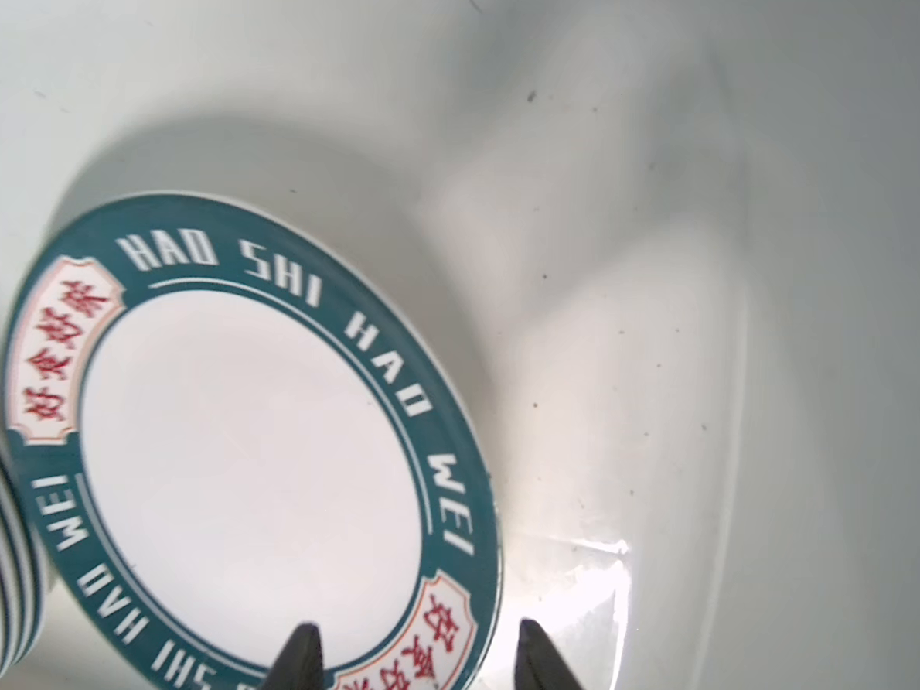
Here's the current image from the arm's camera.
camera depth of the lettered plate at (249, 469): 173 millimeters
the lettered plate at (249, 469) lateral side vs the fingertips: left
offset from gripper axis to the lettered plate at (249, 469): left 52 millimeters, then down 24 millimeters
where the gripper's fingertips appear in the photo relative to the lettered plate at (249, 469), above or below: below
